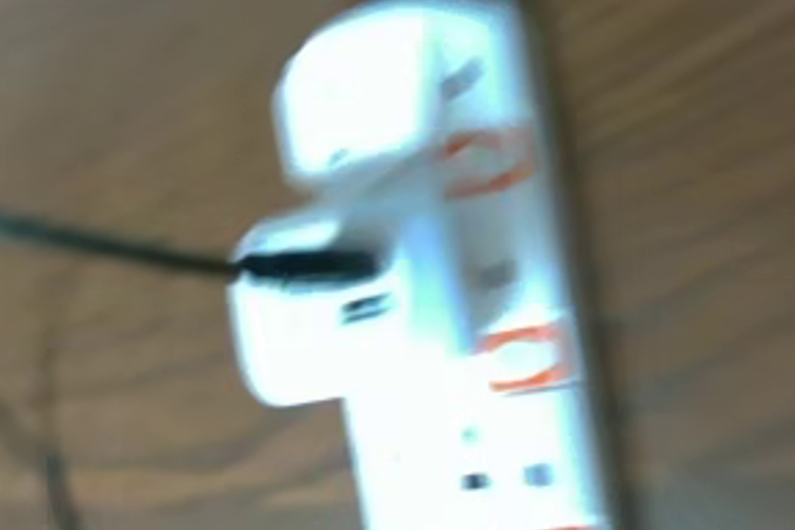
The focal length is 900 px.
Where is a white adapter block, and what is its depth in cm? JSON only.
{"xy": [445, 351], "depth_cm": 22.1}
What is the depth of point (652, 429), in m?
0.247
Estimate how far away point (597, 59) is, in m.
0.250
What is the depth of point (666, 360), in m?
0.244
